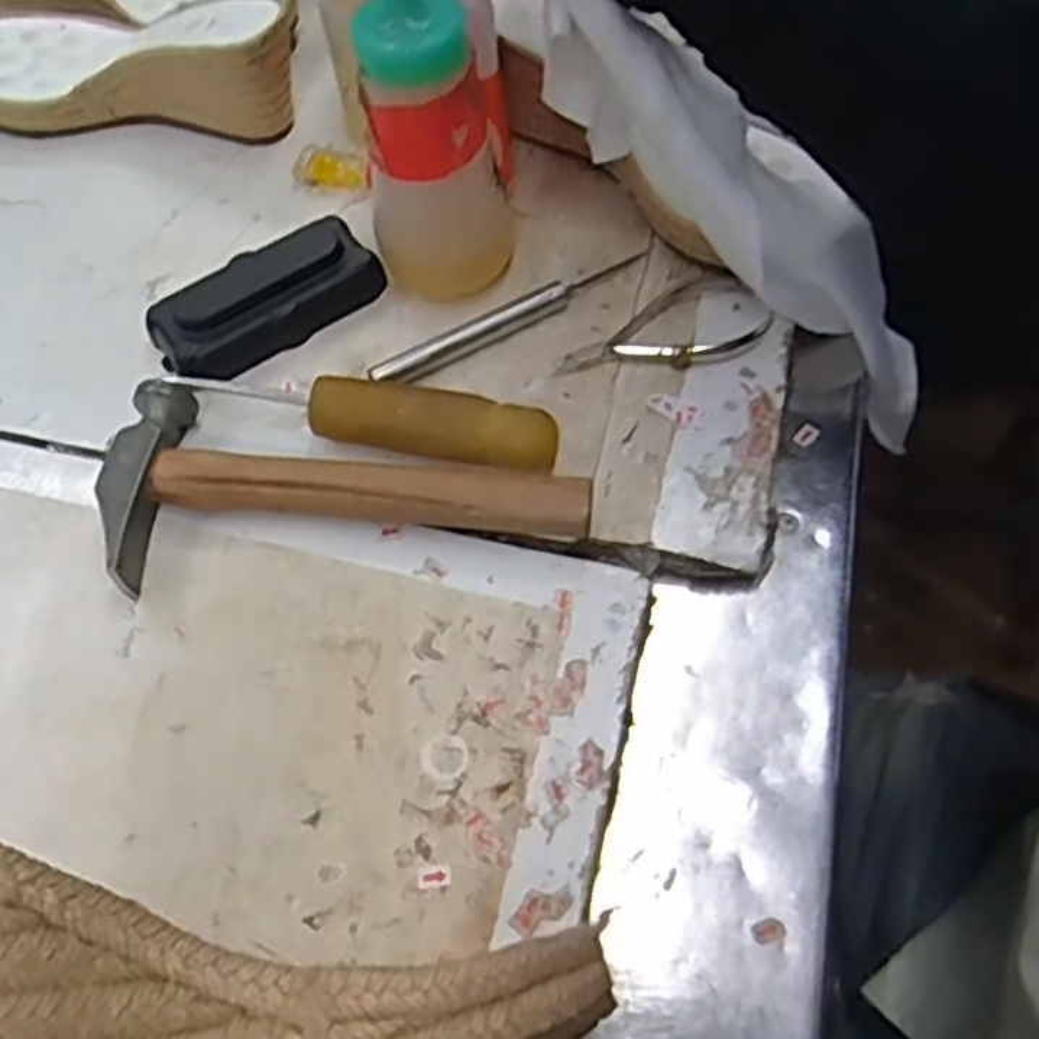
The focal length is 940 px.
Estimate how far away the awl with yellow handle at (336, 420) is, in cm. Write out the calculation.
Edges: (163, 380), (559, 435)
Actual size: about 17.2 cm
Size in pixels = sqrt((559 - 163)^2 + (435 - 380)^2) = 400 px
Distance from the camera = focal length * actual size / size in pixels = 940 * 17.2 / 400 = 40.4 cm
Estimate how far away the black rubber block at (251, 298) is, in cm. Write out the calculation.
Edges: (162, 364), (377, 255)
Actual size: about 11.4 cm
Size in pixels = sqrt((377 - 162)^2 + (364 - 255)^2) = 241 px
Distance from the camera = focal length * actual size / size in pixels = 940 * 11.4 / 241 = 44.5 cm
